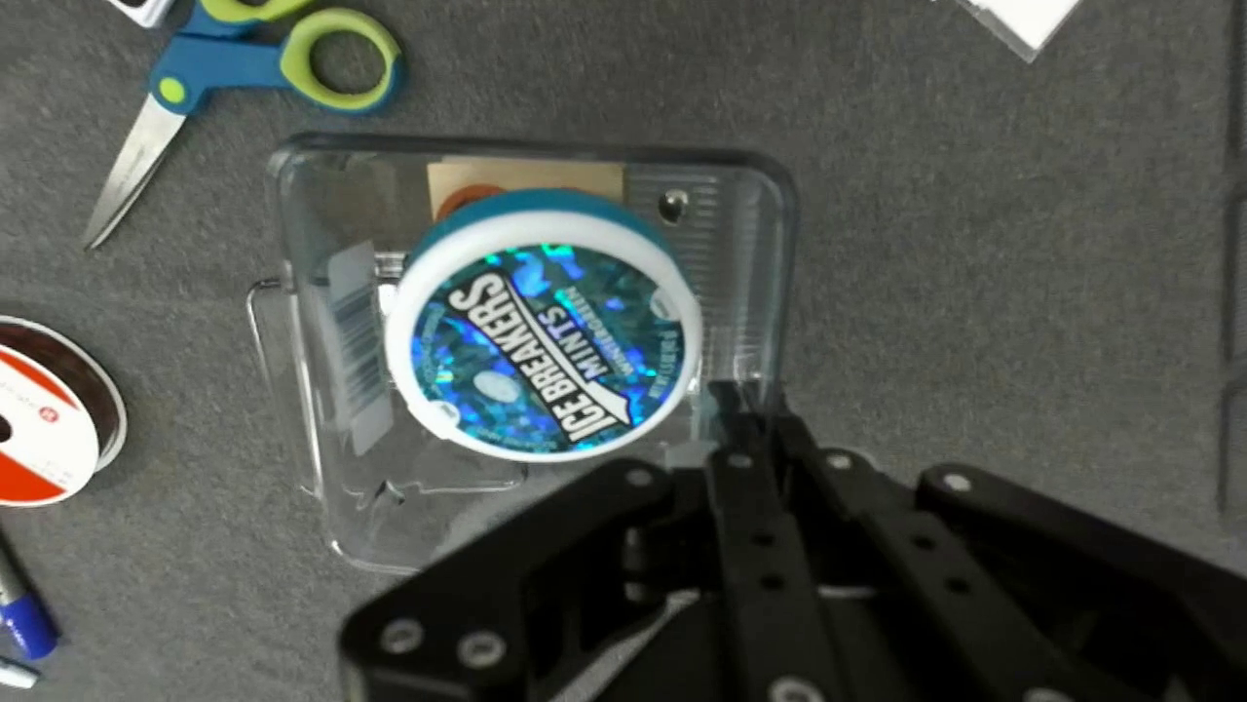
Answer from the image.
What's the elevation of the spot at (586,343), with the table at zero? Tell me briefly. It's 18.6 cm up.
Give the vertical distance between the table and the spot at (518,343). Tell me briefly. Its height is 18.7 cm.
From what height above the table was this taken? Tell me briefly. The camera is at 33.3 cm.
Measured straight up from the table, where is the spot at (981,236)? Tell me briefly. It's 0.0 cm up.
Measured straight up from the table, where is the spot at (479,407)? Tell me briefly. It's 18.6 cm up.
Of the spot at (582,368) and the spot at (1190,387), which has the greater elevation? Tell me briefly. It's the spot at (582,368).
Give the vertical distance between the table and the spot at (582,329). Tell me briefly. It's 18.6 cm up.
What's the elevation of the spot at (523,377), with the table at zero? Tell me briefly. It's 18.6 cm up.
